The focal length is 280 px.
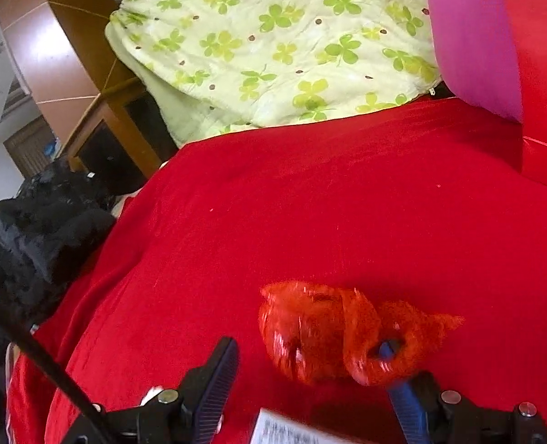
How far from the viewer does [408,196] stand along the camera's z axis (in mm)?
245

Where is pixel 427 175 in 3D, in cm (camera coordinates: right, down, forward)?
(15.4, -5.3, 25.3)

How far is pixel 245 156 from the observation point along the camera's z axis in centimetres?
54.7

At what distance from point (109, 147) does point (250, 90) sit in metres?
0.579

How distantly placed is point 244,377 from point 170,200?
17.97 inches

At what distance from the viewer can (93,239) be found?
62.6 centimetres

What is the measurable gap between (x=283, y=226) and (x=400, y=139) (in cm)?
20.5

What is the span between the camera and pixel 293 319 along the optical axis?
0.452ft

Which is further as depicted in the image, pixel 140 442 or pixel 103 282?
pixel 103 282

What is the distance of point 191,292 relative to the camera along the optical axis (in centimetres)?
31.8

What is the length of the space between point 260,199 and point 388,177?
0.612ft

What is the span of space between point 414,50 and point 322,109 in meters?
0.294

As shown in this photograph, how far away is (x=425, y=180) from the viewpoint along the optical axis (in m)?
0.249

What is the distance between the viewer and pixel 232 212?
0.427m

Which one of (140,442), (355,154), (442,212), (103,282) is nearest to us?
(140,442)

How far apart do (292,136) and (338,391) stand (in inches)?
19.19

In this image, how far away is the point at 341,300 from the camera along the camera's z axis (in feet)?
0.449

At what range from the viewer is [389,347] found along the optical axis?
0.312 ft

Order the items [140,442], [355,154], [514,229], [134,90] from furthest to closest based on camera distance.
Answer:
[134,90], [355,154], [514,229], [140,442]

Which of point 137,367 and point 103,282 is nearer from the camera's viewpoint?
point 137,367

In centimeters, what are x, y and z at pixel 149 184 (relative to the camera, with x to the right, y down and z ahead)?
(-28.6, -9.4, 60.2)

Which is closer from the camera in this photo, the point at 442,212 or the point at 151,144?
the point at 442,212

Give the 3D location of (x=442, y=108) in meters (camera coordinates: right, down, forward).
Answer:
(0.279, -0.211, 0.392)
